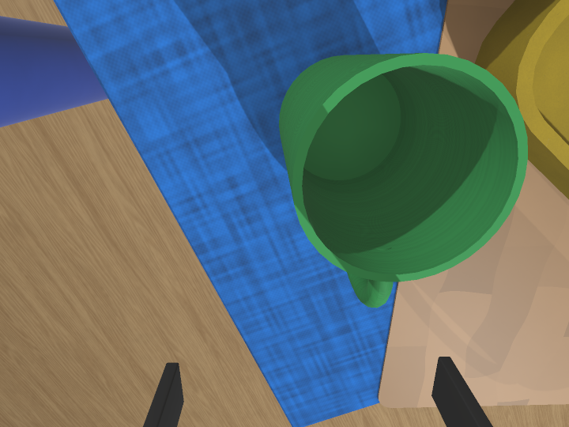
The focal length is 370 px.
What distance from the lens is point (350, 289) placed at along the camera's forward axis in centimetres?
26.2

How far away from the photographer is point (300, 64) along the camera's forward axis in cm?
20.3

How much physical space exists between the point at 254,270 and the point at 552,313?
0.738 feet

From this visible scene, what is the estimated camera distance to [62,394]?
1.344 meters

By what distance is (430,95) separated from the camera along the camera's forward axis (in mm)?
159

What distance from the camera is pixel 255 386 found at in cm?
137.6

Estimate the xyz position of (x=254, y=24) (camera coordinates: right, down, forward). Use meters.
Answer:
(-0.015, -0.099, 0.194)

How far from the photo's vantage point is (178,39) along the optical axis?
195 mm

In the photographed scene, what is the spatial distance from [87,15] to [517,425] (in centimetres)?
197.4

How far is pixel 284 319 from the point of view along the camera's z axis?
0.269 metres

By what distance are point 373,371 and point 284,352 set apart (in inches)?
2.89

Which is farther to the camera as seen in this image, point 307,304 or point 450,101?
point 307,304

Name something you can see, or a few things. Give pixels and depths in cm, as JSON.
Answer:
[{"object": "mug", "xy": [401, 163], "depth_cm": 20.1}]

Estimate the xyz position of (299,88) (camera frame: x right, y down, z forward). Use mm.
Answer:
(7, -57, 168)

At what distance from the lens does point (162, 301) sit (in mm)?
1211

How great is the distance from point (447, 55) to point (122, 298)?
4.187 feet

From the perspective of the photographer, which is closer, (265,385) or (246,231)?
(246,231)

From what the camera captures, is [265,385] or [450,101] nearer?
[450,101]
